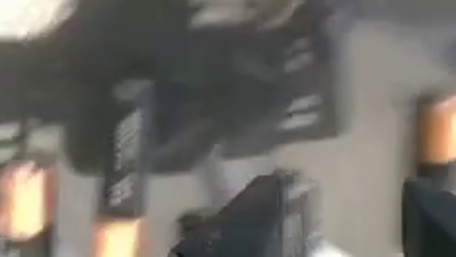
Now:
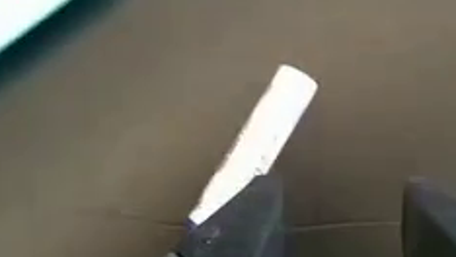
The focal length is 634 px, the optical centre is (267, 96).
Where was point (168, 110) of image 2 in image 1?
out of view
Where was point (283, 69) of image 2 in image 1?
out of view
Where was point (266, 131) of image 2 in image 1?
out of view
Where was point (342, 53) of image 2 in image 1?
out of view
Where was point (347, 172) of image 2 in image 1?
out of view
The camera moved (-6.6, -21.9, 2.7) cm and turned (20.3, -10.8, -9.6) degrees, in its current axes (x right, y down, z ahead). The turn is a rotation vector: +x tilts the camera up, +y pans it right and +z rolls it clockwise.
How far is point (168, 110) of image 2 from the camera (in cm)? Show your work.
In image 1: out of view, so can't triangulate
Depth ≈ 15.5 cm
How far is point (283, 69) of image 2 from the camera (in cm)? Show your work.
In image 1: out of view, so can't triangulate
Depth ≈ 15.7 cm
